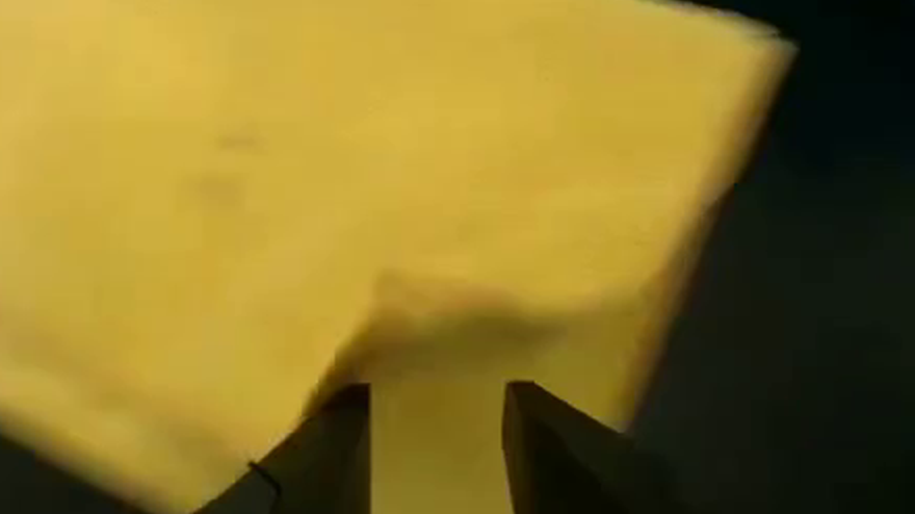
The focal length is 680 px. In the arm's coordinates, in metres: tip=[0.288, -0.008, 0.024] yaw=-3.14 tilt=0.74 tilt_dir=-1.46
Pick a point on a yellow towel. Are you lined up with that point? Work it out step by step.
Yellow towel: pixel (134, 157)
Spot straight below the gripper: (437, 438)
Gap right in the picture ≈ -0.069 m
Gap up in the picture ≈ 0.065 m
Picture right, in the arm's axes = (cos(yaw), sin(yaw)) = (cos(-3.14), sin(-3.14)) = (-1.000, -0.002)
Picture up, in the arm's axes = (-sin(yaw), cos(yaw)) = (0.002, -1.000)
Move = gap right * picture right + gap up * picture up = -0.069 * (-1.000, -0.002) + 0.065 * (0.002, -1.000) = (0.069, -0.065) m
New position = tip + move = (0.288, -0.008) + (0.069, -0.065) = (0.357, -0.073) m
Length of the move = sqrt(0.069^2 + (-0.065)^2) = 0.095 m
Lined up (within 0.02 m)? 0.095 >= 0.02, so no
